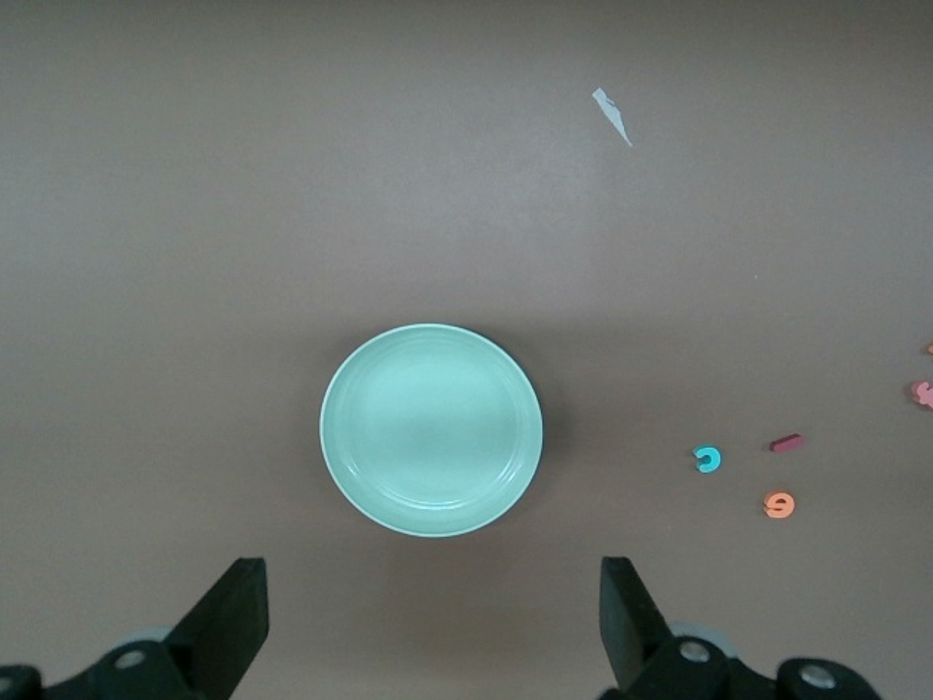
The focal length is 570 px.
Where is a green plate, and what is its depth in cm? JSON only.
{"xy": [432, 430], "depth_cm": 52.0}
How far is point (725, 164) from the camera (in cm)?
47.2
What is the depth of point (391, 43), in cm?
46.4
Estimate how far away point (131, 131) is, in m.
0.48
